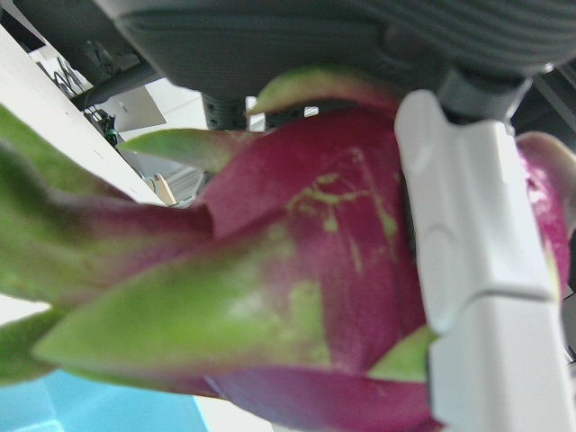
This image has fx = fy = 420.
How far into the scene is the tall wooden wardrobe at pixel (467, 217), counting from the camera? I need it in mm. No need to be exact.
can't see any tall wooden wardrobe

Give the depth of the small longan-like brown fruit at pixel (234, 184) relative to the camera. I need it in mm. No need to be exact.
small longan-like brown fruit not visible

